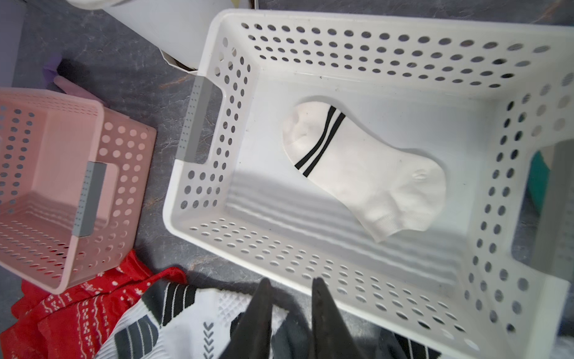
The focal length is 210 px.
what is distance of the spot at pixel (321,48) to the camera -> roughly 20.8 cm
Compare the depth of the spot at pixel (494,272) and the spot at pixel (236,59). Which is farther? -> the spot at pixel (236,59)
depth of the spot at pixel (120,104) -> roughly 33.9 cm
Order the spot at pixel (333,260) and the spot at pixel (239,329) by distance to the camera: which is closest? -> the spot at pixel (239,329)
What's the distance to the spot at pixel (535,232) from the camera position? -> roughly 18.7 cm
